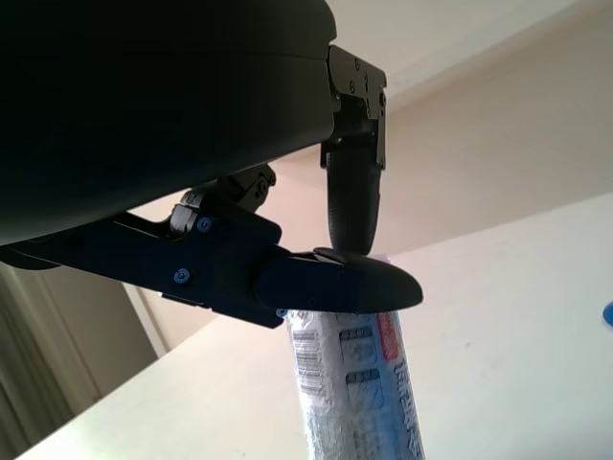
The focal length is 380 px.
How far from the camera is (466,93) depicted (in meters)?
0.55

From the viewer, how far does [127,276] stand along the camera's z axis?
0.07 m
